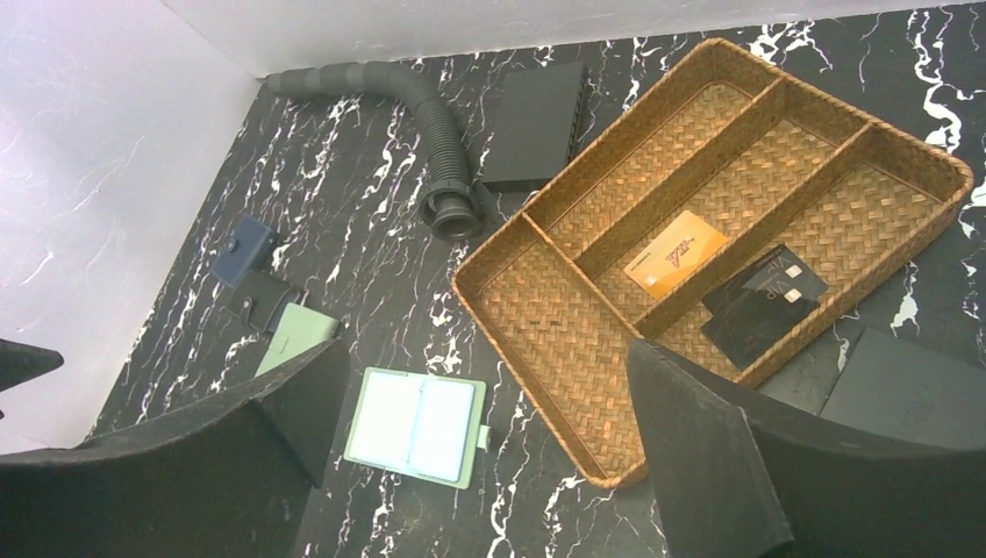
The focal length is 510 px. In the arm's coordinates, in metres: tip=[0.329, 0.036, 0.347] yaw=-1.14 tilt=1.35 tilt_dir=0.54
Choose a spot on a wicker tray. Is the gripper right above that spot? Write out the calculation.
Wicker tray: at (737, 148)
Where the gripper would land: (658, 464)
Gap right in the picture ≈ 0.118 m
Gap up in the picture ≈ 0.275 m
Picture right, in the arm's axes = (cos(yaw), sin(yaw)) = (cos(-1.14), sin(-1.14)) = (0.418, -0.909)
Picture up, in the arm's axes = (-sin(yaw), cos(yaw)) = (0.909, 0.418)
Move = gap right × picture right + gap up × picture up = 0.118 × (0.418, -0.909) + 0.275 × (0.909, 0.418) = (0.299, 0.008) m
Target = tip + move = (0.329, 0.036) + (0.299, 0.008) = (0.628, 0.044) m
Distance to move = √(0.299² + 0.008²) = 0.299 m
Lined up (within 0.02 m)? 0.299 ≥ 0.02, so no
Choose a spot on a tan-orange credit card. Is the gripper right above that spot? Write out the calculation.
Tan-orange credit card: at (690, 241)
Where the gripper would land: (658, 464)
Gap right in the picture ≈ 0.059 m
Gap up in the picture ≈ 0.196 m
Picture right, in the arm's axes = (cos(yaw), sin(yaw)) = (cos(-1.14), sin(-1.14)) = (0.418, -0.909)
Picture up, in the arm's axes = (-sin(yaw), cos(yaw)) = (0.909, 0.418)
Move = gap right × picture right + gap up × picture up = 0.059 × (0.418, -0.909) + 0.196 × (0.909, 0.418) = (0.203, 0.028) m
Target = tip + move = (0.329, 0.036) + (0.203, 0.028) = (0.532, 0.064) m
Distance to move = √(0.203² + 0.028²) = 0.205 m
Lined up (within 0.02 m)? 0.205 ≥ 0.02, so no
